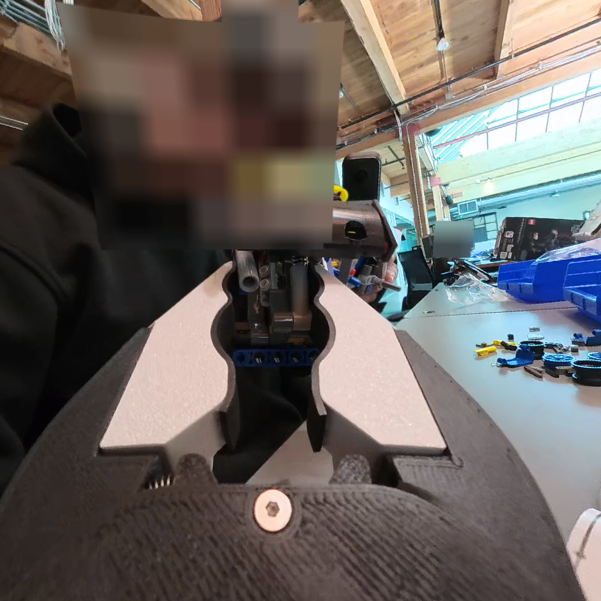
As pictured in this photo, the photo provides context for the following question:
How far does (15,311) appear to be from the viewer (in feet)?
0.650

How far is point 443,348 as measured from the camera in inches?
22.68

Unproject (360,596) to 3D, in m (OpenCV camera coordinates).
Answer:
(0.007, 0.039, 0.043)

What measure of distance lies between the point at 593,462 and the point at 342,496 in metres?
0.295

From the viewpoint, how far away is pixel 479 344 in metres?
0.562

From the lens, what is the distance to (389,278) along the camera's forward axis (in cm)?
32.2

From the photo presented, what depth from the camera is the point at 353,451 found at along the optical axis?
70 mm

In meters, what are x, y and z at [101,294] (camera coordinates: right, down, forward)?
(-0.170, -0.005, 0.250)

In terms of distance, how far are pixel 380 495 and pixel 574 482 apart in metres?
0.261

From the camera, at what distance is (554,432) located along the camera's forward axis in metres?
0.291

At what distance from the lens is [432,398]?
0.076m

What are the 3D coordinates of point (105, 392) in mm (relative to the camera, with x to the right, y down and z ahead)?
(-46, 21, 70)

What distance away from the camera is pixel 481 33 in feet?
13.020

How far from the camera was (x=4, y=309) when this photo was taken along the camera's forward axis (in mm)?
193

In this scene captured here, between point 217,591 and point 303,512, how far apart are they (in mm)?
15

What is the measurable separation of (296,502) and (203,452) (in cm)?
2.9

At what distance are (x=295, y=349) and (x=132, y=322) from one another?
21.0cm

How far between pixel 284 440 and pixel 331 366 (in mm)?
304
